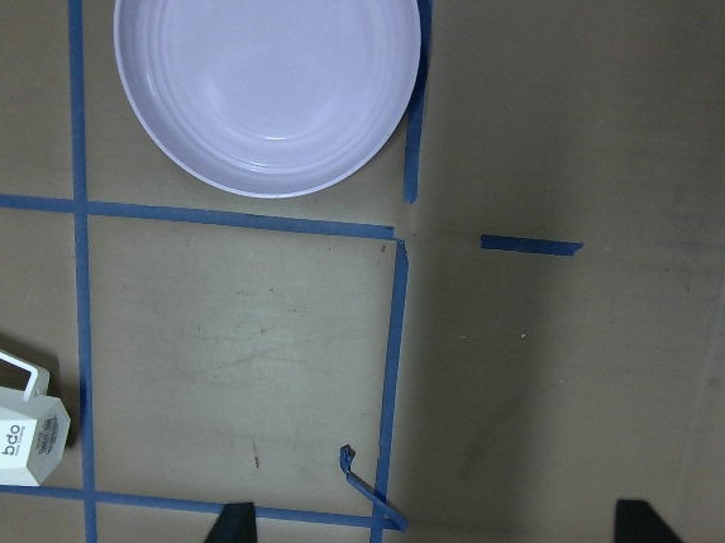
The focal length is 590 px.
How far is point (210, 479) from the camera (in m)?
0.479
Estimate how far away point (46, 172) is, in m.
0.425
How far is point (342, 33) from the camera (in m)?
0.394
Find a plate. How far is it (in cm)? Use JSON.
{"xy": [270, 93], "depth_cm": 40.5}
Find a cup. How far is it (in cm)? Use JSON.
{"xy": [25, 422], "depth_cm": 41.3}
